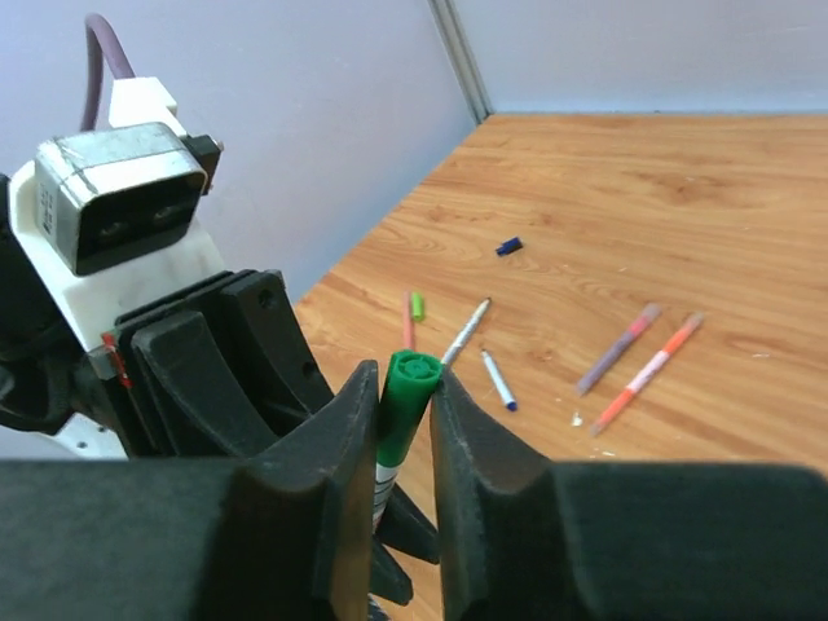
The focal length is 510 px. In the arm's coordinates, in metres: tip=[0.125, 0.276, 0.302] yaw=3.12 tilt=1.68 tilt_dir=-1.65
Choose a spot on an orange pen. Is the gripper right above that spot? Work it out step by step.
Orange pen: pixel (696, 317)
Going straight down, the gripper lands: below the image
Offset right in the image ≈ 0.166 m
Offset up in the image ≈ 0.238 m
Image right, in the arm's axes = (cos(yaw), sin(yaw)) = (cos(3.12), sin(3.12)) = (-1.000, 0.022)
Image up, in the arm's axes = (-sin(yaw), cos(yaw)) = (-0.022, -1.000)
Move = offset right × image right + offset up × image up = 0.166 × (-1.000, 0.022) + 0.238 × (-0.022, -1.000) = (-0.171, -0.234) m
Goal = tip + move = (0.125, 0.276) + (-0.171, -0.234) = (-0.046, 0.042) m
Length of the move = √((-0.171)² + (-0.234)²) = 0.290 m
Lined up (within 0.02 m)? 0.290 ≥ 0.02, so no
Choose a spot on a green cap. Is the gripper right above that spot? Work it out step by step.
Green cap: pixel (412, 378)
Going straight down, the gripper lands: below the image
Offset right in the image ≈ 0.014 m
Offset up in the image ≈ -0.019 m (measured in the arm's xy plane; from this camera angle, the point appears above the landing spot)
Image right, in the arm's axes = (cos(yaw), sin(yaw)) = (cos(3.12), sin(3.12)) = (-1.000, 0.022)
Image up, in the arm's axes = (-sin(yaw), cos(yaw)) = (-0.022, -1.000)
Move = offset right × image right + offset up × image up = 0.014 × (-1.000, 0.022) + (-0.019) × (-0.022, -1.000) = (-0.014, 0.019) m
Goal = tip + move = (0.125, 0.276) + (-0.014, 0.019) = (0.111, 0.295) m
Length of the move = √((-0.014)² + 0.019²) = 0.024 m
Lined up (within 0.02 m)? 0.024 ≥ 0.02, so no
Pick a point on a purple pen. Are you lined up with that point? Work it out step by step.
Purple pen: pixel (651, 311)
Going straight down, the gripper lands: below the image
Offset right in the image ≈ 0.132 m
Offset up in the image ≈ 0.258 m
Image right, in the arm's axes = (cos(yaw), sin(yaw)) = (cos(3.12), sin(3.12)) = (-1.000, 0.022)
Image up, in the arm's axes = (-sin(yaw), cos(yaw)) = (-0.022, -1.000)
Move = offset right × image right + offset up × image up = 0.132 × (-1.000, 0.022) + 0.258 × (-0.022, -1.000) = (-0.138, -0.255) m
Goal = tip + move = (0.125, 0.276) + (-0.138, -0.255) = (-0.013, 0.021) m
Length of the move = √((-0.138)² + (-0.255)²) = 0.290 m
Lined up (within 0.02 m)? 0.290 ≥ 0.02, so no
